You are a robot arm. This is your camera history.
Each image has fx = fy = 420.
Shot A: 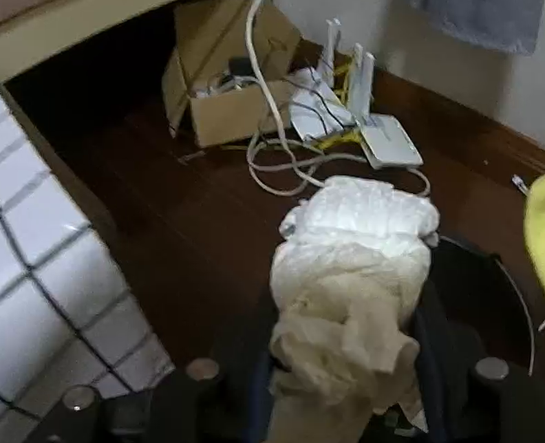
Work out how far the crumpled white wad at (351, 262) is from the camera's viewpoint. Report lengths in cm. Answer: 10.0
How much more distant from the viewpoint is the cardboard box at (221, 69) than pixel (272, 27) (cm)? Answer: 14.3
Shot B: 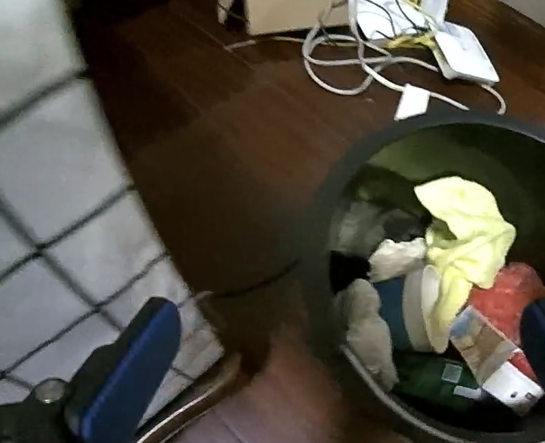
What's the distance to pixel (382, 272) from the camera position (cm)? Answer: 38.6
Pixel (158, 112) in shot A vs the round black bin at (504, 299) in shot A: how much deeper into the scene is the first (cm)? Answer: 58.5
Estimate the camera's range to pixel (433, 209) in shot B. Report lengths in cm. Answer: 32.0
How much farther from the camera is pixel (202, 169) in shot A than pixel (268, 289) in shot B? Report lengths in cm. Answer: 33.2
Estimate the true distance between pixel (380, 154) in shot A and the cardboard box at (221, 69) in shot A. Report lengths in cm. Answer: 45.6
